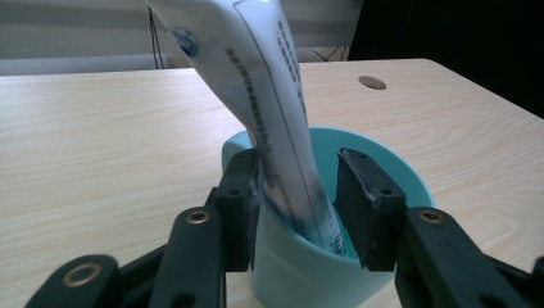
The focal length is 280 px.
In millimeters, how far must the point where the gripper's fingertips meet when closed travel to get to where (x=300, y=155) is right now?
24

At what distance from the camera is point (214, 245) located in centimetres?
5.9

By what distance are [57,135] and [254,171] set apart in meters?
0.262

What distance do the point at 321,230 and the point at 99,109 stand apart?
0.291 m

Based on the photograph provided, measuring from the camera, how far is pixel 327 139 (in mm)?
167

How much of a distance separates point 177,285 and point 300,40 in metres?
1.743

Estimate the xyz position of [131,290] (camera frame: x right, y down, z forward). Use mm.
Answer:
(-31, 30, 61)

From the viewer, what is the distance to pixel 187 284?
5.0 centimetres

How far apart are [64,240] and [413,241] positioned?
21.7 cm

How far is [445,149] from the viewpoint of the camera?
353 mm

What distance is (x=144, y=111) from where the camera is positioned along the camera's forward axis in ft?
1.018

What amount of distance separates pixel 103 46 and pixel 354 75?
44.11 inches

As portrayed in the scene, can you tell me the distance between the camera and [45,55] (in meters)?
1.079

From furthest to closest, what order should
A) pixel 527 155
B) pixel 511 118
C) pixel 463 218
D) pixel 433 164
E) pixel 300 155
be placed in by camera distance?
pixel 511 118 → pixel 527 155 → pixel 433 164 → pixel 463 218 → pixel 300 155

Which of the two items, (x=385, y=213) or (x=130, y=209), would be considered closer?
(x=385, y=213)

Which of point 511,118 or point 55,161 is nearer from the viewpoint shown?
point 55,161

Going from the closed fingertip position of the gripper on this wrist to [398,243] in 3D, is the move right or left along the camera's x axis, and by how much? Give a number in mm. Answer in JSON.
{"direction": "right", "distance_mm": 23}

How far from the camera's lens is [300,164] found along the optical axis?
90 mm

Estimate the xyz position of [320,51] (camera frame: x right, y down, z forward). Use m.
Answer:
(0.386, -0.795, 2.170)

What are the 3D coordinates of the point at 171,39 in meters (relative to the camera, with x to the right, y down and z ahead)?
(-0.451, -0.519, 1.254)

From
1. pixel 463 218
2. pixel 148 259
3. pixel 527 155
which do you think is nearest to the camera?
pixel 148 259

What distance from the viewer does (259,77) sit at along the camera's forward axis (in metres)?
0.077

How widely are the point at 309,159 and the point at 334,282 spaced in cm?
5.7

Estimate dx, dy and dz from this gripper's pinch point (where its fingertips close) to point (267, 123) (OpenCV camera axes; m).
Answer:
(-0.012, -0.016, -0.029)

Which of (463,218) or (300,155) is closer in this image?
(300,155)

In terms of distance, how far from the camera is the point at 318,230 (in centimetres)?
10.5

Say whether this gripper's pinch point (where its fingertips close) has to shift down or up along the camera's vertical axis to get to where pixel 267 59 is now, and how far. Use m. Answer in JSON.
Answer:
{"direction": "up", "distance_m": 0.032}
